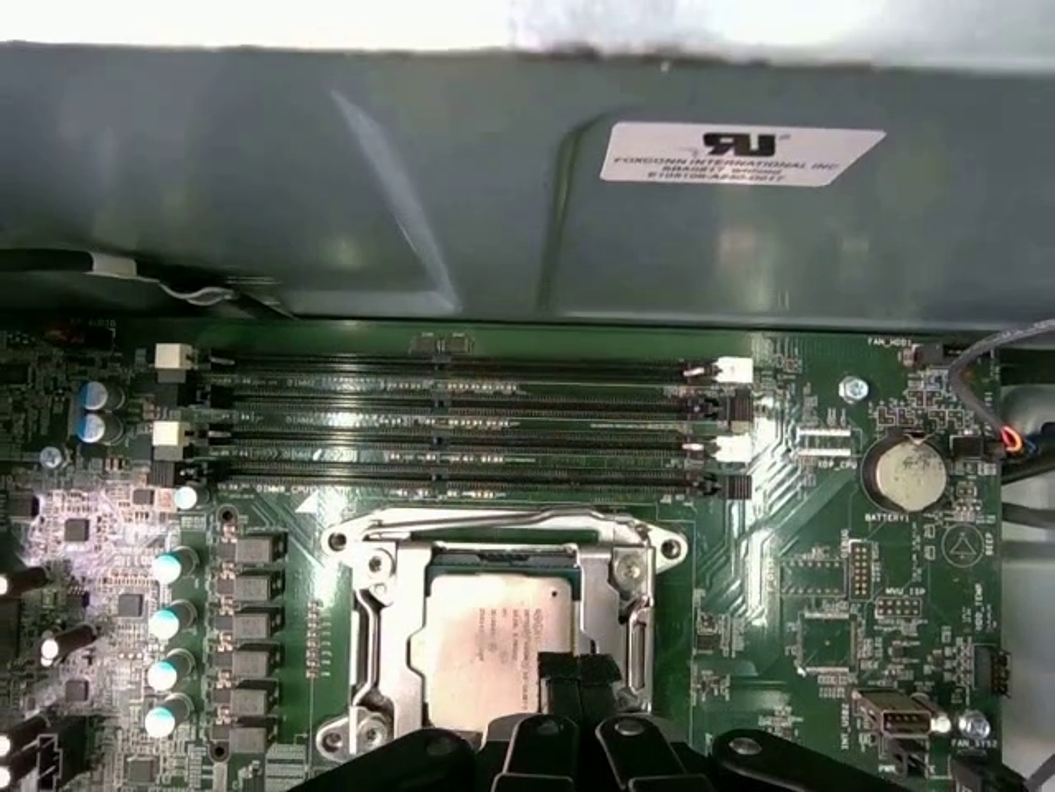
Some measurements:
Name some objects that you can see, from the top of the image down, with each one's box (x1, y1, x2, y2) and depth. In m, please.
1. black cable: [948, 318, 1055, 439]; 0.161 m
2. green motherboard: [0, 320, 1006, 792]; 0.167 m
3. silver screw: [839, 376, 870, 404]; 0.186 m
4. cylindrical capacitor: [77, 381, 125, 411]; 0.177 m
5. cylindrical capacitor: [76, 412, 124, 446]; 0.177 m
6. silver screw: [38, 446, 66, 470]; 0.182 m
7. cylindrical capacitor: [173, 482, 209, 512]; 0.176 m
8. cylindrical capacitor: [150, 546, 198, 586]; 0.175 m
9. cylindrical capacitor: [148, 601, 196, 640]; 0.175 m
10. cylindrical capacitor: [40, 624, 97, 665]; 0.171 m
11. cylindrical capacitor: [147, 648, 195, 693]; 0.174 m
12. cylindrical capacitor: [143, 693, 193, 739]; 0.174 m
13. silver screw: [958, 710, 992, 739]; 0.182 m
14. silver screw: [615, 718, 645, 738]; 0.111 m
15. silver screw: [730, 738, 762, 756]; 0.102 m

